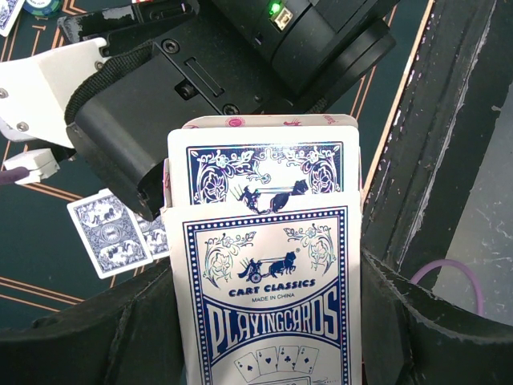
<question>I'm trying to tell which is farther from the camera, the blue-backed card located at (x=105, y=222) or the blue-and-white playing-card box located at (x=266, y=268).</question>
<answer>the blue-backed card</answer>
